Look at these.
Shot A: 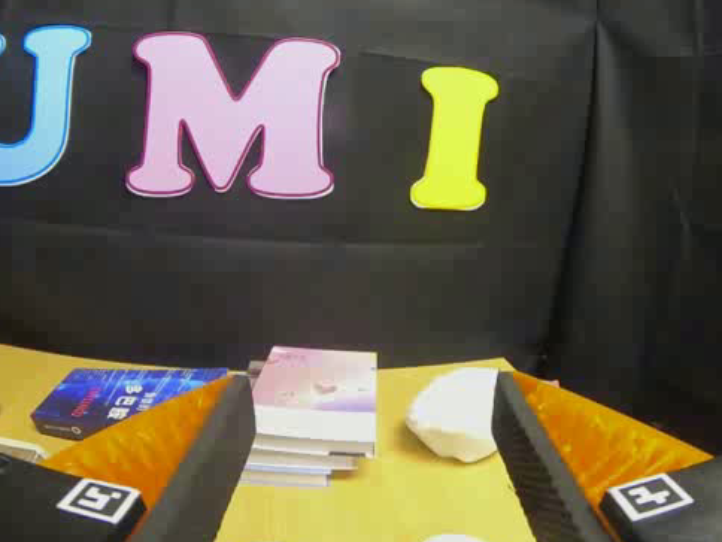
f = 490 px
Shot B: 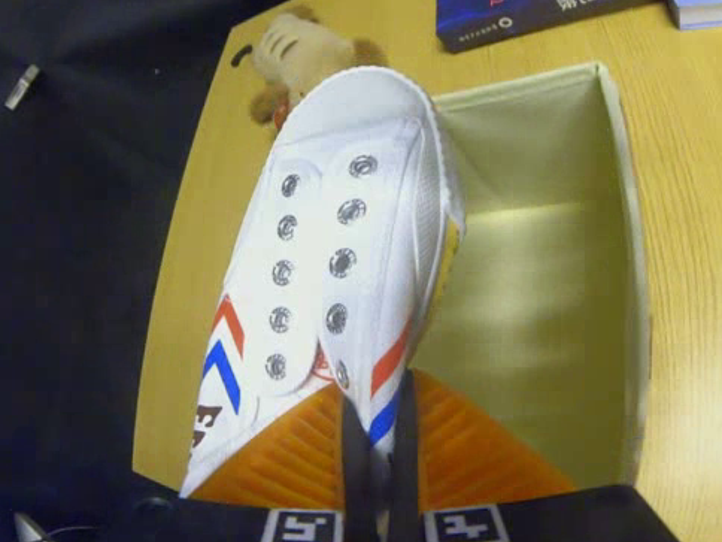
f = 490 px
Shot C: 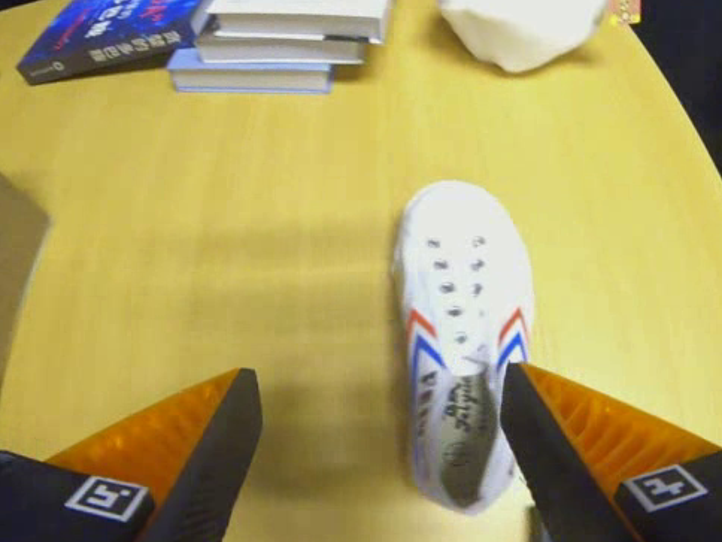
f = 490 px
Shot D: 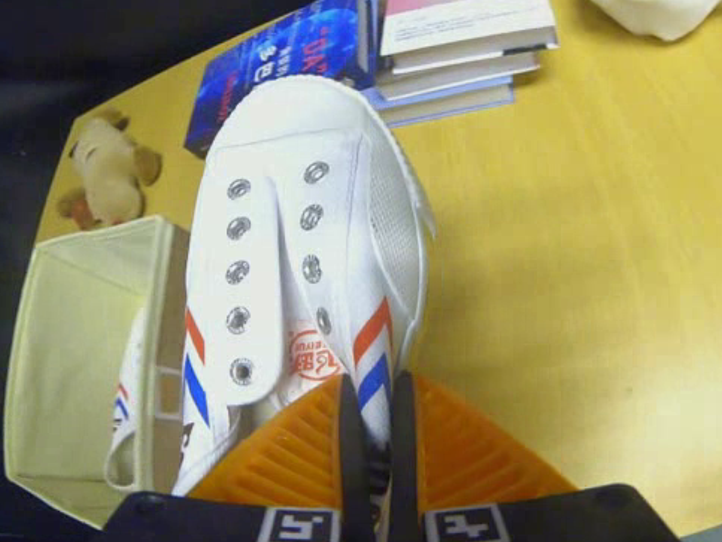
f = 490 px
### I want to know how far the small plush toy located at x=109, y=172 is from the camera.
The distance from the camera to the small plush toy located at x=109, y=172 is 61 cm.

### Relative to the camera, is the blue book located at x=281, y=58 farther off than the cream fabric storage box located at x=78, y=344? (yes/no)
Yes.

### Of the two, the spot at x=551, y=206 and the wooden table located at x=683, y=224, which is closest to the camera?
Between the wooden table located at x=683, y=224 and the spot at x=551, y=206, the nearer to the camera turns out to be the wooden table located at x=683, y=224.

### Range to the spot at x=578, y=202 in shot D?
The spot at x=578, y=202 in shot D sits 37 cm from the camera.

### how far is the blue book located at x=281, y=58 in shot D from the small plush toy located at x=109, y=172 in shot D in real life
Straight-line distance, the small plush toy located at x=109, y=172 in shot D to the blue book located at x=281, y=58 in shot D: 31 cm.

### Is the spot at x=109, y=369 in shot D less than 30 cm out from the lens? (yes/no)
No.

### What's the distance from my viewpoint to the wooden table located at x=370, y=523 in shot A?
The z-distance from the camera to the wooden table located at x=370, y=523 in shot A is 48 cm.

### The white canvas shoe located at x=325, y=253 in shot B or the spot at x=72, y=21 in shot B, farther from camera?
Ranking the white canvas shoe located at x=325, y=253 in shot B and the spot at x=72, y=21 in shot B by depth, the farther comes out as the spot at x=72, y=21 in shot B.

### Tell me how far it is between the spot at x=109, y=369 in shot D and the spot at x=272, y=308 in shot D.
The actual distance between the spot at x=109, y=369 in shot D and the spot at x=272, y=308 in shot D is close to 42 cm.

